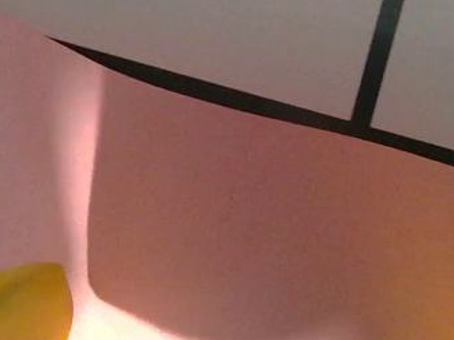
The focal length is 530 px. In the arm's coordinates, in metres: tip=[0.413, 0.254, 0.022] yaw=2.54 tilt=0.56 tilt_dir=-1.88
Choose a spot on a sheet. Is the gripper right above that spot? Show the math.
Sheet: pixel (300, 208)
Where the gripper would land: (305, 274)
Gap right in the picture: about -0.001 m
Gap up in the picture: about 0.012 m
Picture right, in the arm's axes = (cos(yaw), sin(yaw)) = (cos(2.54), sin(2.54)) = (-0.824, 0.566)
Picture up, in the arm's axes = (-sin(yaw), cos(yaw)) = (-0.566, -0.824)
Move = gap right * picture right + gap up * picture up = -0.001 * (-0.824, 0.566) + 0.012 * (-0.566, -0.824) = (-0.006, -0.010) m
Goal = tip + move = (0.413, 0.254) + (-0.006, -0.010) = (0.407, 0.244) m
Length of the move = sqrt((-0.006)^2 + (-0.010)^2) = 0.012 m
Lined up (within 0.02 m)? 0.012 < 0.02, so yes
